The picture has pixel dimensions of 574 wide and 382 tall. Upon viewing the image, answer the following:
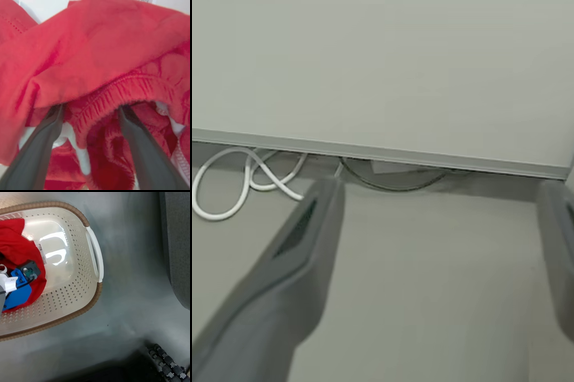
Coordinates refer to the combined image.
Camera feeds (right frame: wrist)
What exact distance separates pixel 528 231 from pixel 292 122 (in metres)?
0.349

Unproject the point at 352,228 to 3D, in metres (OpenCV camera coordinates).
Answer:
(-0.039, 0.050, 0.662)

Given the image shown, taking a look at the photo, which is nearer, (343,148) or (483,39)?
(483,39)

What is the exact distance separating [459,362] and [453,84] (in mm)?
319

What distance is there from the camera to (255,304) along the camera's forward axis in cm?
7.8

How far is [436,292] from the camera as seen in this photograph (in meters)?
0.579

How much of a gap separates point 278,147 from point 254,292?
0.626 meters

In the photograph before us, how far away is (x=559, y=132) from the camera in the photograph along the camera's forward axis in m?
0.612

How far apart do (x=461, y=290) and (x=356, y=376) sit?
0.517 ft

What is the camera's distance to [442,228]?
2.180ft

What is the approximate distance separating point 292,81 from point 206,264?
24.1cm

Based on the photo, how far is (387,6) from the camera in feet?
1.792

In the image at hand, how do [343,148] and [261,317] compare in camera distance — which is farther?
[343,148]

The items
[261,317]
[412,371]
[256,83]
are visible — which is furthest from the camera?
[256,83]

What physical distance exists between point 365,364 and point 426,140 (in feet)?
0.950

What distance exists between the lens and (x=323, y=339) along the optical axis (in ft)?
1.743

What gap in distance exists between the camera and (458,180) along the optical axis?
2.437 ft

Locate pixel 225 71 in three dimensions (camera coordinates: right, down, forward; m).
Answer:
(-0.194, -0.149, 0.632)

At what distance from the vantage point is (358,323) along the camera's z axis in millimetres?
546

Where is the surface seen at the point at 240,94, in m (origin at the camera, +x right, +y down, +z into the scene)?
(-0.180, -0.123, 0.650)

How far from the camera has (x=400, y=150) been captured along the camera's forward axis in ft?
2.182

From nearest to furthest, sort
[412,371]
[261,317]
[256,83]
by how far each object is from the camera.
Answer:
1. [261,317]
2. [412,371]
3. [256,83]

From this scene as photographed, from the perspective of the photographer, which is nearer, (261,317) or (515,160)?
(261,317)
